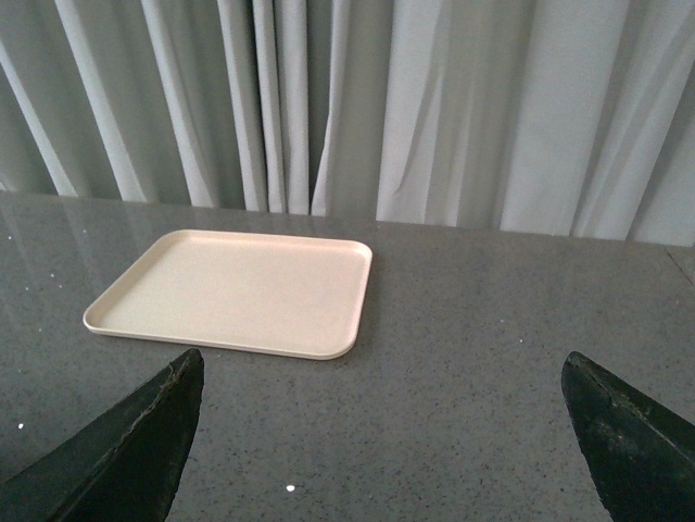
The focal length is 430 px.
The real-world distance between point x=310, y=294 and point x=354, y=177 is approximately 0.230 metres.
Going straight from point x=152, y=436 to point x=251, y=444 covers 0.299 metres.
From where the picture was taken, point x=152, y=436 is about 0.076 metres away.
